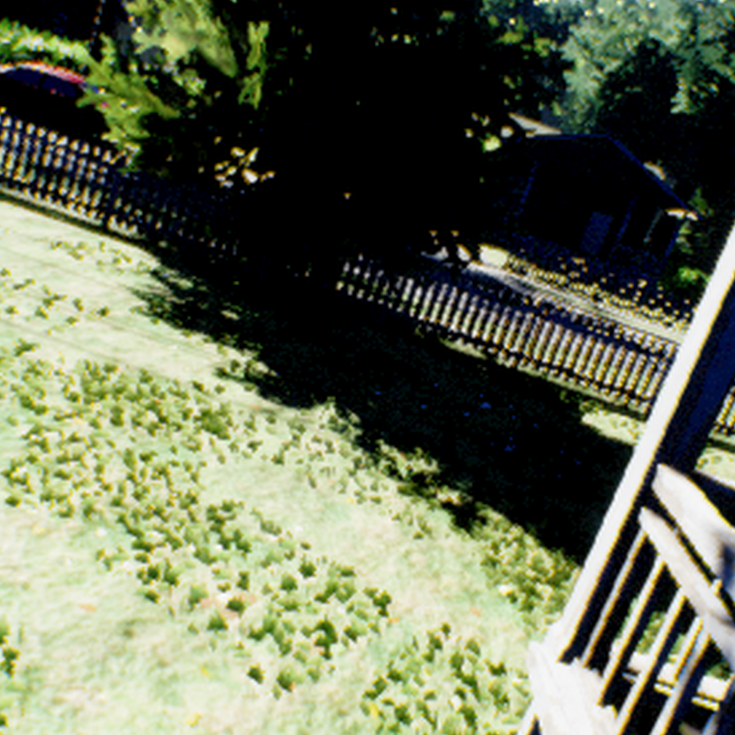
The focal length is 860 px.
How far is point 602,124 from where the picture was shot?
191 ft

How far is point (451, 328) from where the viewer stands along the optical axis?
53.3 ft

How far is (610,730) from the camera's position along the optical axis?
336cm

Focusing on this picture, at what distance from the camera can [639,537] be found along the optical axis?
3.60m

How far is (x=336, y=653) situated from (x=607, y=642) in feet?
6.44

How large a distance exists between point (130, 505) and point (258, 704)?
2032 mm

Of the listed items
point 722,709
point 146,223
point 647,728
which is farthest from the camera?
point 146,223

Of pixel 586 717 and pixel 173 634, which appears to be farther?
pixel 173 634

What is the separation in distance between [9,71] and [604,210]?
31.0 metres

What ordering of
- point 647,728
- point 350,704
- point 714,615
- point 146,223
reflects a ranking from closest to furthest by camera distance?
point 714,615 < point 647,728 < point 350,704 < point 146,223

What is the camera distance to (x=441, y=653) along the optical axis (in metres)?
5.62

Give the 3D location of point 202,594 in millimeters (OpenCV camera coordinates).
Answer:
(-1003, 1379, 5284)

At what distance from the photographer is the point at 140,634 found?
478cm

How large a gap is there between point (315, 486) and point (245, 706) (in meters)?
2.98

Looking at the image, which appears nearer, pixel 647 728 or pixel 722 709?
pixel 722 709

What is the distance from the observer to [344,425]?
30.3 feet

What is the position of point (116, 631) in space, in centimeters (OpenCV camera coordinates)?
(-137, 144, 474)

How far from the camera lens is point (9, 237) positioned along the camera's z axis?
1198 centimetres

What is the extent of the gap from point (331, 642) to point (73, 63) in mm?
32448

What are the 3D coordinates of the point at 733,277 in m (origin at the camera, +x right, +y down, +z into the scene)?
(1.46, -0.36, 3.38)

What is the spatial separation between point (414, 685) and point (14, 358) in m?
4.75

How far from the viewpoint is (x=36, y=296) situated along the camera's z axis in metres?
9.86

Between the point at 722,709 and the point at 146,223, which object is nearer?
the point at 722,709
